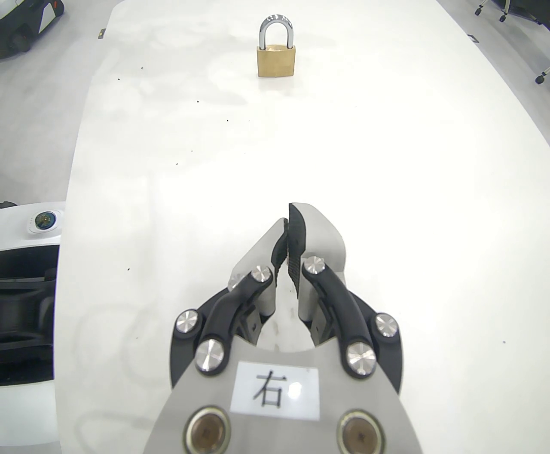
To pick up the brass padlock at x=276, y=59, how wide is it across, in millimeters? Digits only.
39
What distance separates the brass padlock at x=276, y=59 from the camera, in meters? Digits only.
0.233
